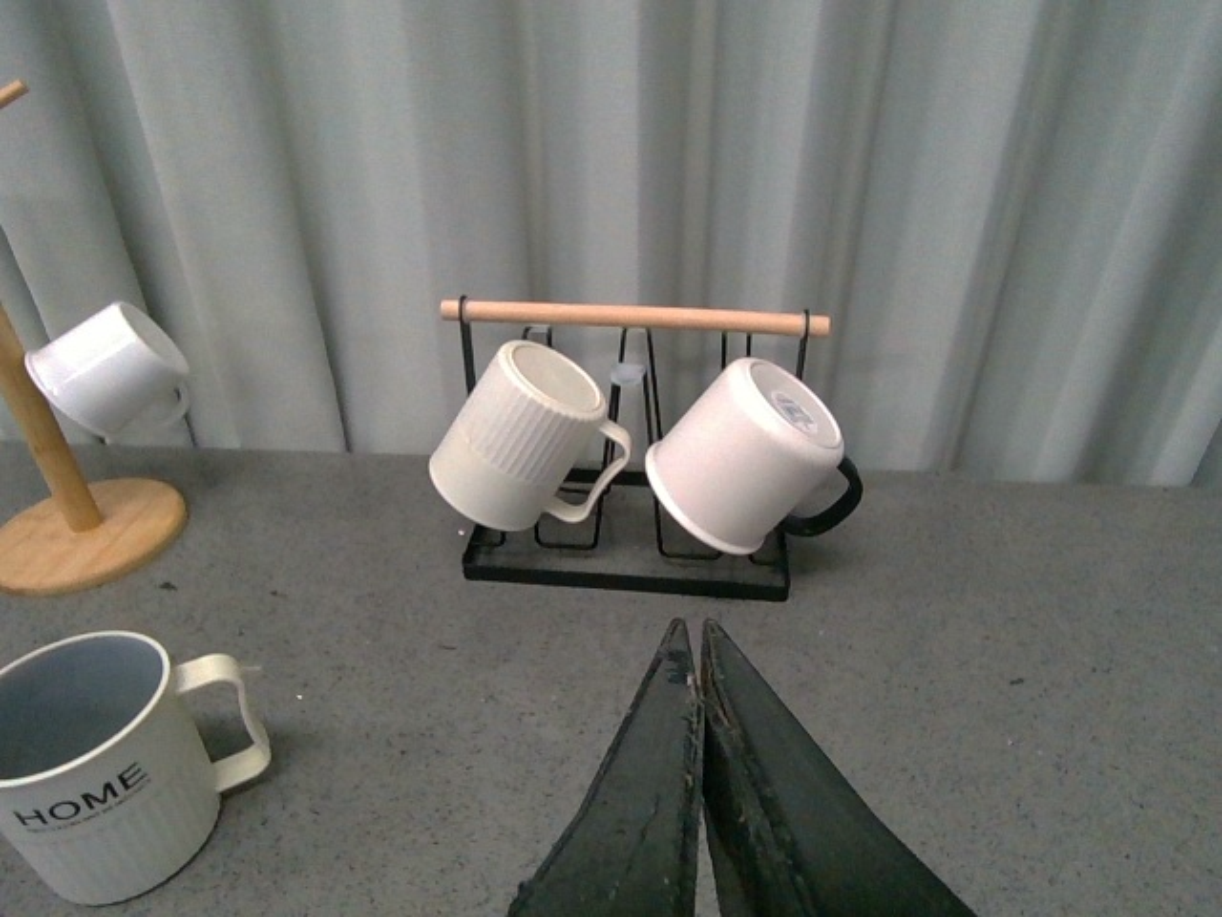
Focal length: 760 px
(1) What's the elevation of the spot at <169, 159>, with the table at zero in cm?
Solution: Its height is 25.2cm.
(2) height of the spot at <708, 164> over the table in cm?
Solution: Its height is 23.9cm.
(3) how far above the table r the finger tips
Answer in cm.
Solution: The drop is 27.3cm.
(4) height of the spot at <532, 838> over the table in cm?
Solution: It's 0.0cm up.
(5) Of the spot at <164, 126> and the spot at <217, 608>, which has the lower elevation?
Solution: The spot at <217, 608> is lower.
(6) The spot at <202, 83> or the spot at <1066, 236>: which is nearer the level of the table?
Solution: It's the spot at <1066, 236>.
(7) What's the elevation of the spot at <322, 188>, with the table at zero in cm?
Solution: Its height is 22.5cm.
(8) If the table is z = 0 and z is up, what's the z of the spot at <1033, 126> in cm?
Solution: It's 27.1cm up.
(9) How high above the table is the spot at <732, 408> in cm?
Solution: It's 15.0cm up.
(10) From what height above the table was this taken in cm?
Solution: It's 34.4cm up.
